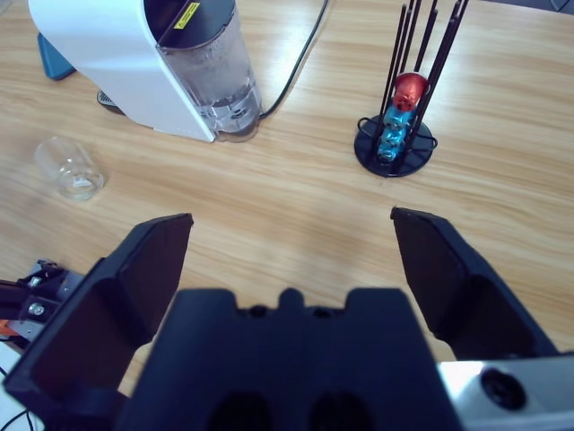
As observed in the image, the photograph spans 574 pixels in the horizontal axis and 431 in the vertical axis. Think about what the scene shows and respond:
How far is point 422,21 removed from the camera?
477mm

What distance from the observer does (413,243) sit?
10.6 centimetres

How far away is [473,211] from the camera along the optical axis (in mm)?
351

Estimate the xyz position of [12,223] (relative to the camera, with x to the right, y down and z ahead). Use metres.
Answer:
(-0.500, -0.008, 0.457)

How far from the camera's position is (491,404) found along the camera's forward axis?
0.041 meters

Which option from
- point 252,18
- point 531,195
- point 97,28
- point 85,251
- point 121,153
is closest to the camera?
point 97,28

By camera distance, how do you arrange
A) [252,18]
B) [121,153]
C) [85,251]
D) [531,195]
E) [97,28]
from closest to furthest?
[97,28] → [531,195] → [85,251] → [121,153] → [252,18]

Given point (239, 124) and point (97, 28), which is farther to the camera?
point (239, 124)

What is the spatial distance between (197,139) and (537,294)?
52.9 cm

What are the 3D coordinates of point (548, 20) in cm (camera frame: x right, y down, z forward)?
(44.8, -36.5, 43.6)

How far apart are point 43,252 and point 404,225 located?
553 millimetres

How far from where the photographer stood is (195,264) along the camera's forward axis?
1.251 ft

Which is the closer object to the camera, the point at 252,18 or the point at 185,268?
the point at 185,268

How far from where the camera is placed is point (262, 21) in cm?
53.6

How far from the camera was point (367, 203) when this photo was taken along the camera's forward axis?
0.376 meters

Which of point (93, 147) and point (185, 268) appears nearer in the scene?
point (185, 268)

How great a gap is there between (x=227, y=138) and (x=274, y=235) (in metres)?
0.189

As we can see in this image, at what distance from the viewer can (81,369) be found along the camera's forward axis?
0.204 feet

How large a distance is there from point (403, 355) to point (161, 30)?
39.0 centimetres

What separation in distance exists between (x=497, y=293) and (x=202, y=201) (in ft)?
1.322

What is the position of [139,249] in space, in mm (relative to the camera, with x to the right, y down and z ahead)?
(-48, 7, 83)

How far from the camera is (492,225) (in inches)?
13.43

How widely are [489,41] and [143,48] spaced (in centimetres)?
53.1
